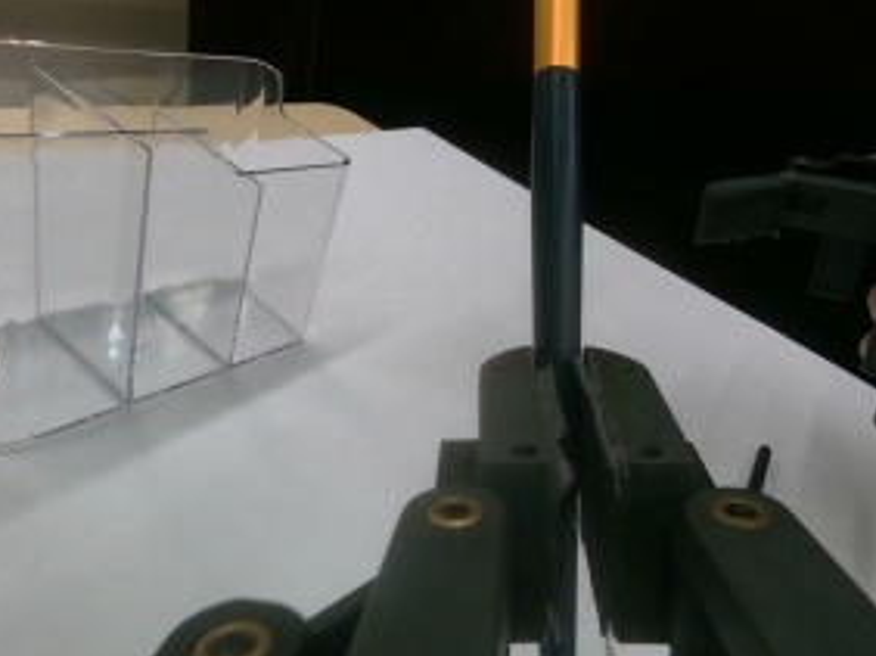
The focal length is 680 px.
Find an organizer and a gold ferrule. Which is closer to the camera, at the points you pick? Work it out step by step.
Organizer: pixel (107, 188), depth ≈ 17.9 cm
Gold ferrule: pixel (563, 57), depth ≈ 9.8 cm
Comparison: 9.8 < 17.9
Closer: gold ferrule
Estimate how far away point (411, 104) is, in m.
1.067
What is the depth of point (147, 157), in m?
0.179
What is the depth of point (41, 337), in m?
0.190
